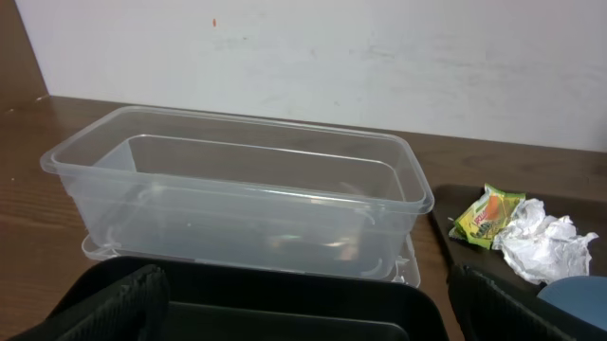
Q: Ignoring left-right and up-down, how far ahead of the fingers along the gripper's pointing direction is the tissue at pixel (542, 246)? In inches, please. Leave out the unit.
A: 7.4
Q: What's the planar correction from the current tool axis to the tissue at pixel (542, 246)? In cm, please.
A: right: 25.4, then down: 14.4
